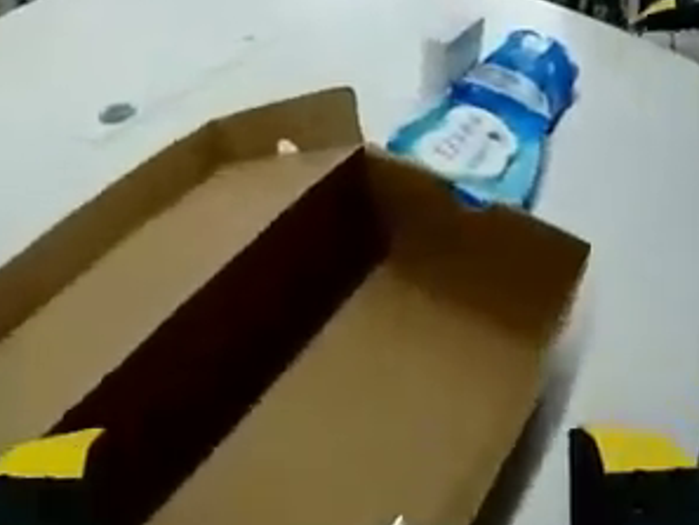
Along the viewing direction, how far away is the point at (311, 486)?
roughly 249 mm
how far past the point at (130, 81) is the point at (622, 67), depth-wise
roughly 84 mm
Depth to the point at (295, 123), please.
roughly 331 mm
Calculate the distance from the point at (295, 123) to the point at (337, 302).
roughly 125 mm
